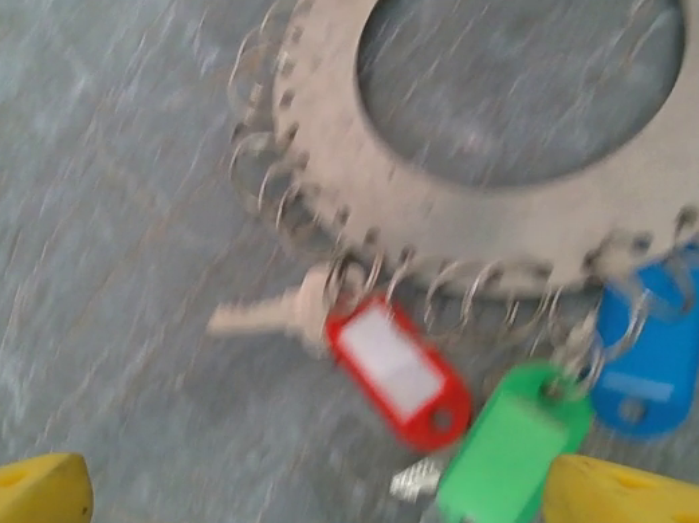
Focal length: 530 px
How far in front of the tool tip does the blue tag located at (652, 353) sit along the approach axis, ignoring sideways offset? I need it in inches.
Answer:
1.3 in
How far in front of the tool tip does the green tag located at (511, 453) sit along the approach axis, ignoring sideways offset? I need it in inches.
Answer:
1.1 in
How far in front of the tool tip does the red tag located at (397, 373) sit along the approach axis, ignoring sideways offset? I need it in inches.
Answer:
1.9 in
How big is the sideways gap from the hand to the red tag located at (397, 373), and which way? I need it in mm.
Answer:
22 mm right
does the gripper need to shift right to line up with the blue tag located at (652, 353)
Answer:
yes
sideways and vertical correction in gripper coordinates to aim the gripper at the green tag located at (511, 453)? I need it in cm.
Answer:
4.7 cm right and 2.1 cm down
